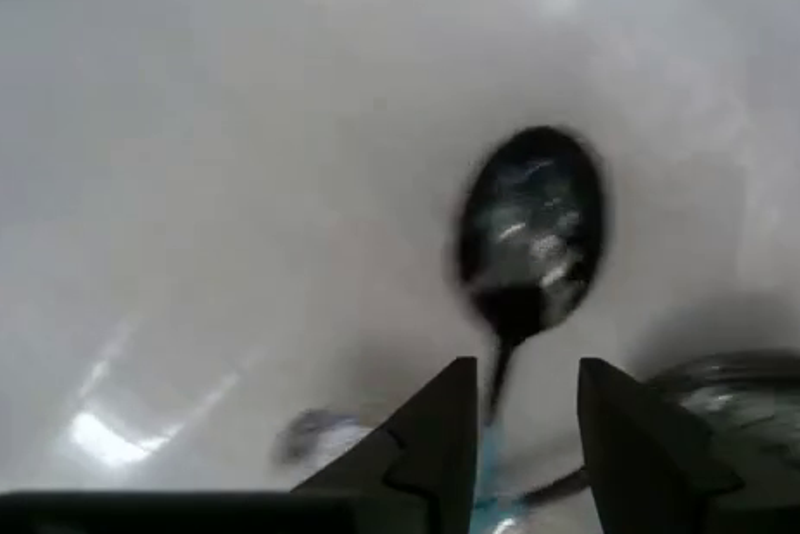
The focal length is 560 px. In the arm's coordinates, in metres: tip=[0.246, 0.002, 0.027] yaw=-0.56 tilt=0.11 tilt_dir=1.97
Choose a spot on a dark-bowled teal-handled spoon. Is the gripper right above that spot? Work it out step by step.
Dark-bowled teal-handled spoon: pixel (526, 232)
Going straight down, the gripper lands at: (527, 344)
Offset right in the picture ≈ -0.001 m
Offset up in the picture ≈ 0.026 m
Picture right, in the arm's axes = (cos(yaw), sin(yaw)) = (cos(-0.56), sin(-0.56)) = (0.847, -0.531)
Picture up, in the arm's axes = (-sin(yaw), cos(yaw)) = (0.531, 0.847)
Move = offset right * picture right + offset up * picture up = -0.001 * (0.847, -0.531) + 0.026 * (0.531, 0.847) = (0.013, 0.023) m
New position = tip + move = (0.246, 0.002) + (0.013, 0.023) = (0.259, 0.025) m
Length of the move = sqrt(0.013^2 + 0.023^2) = 0.026 m
Lined up (within 0.02 m)? 0.026 >= 0.02, so no
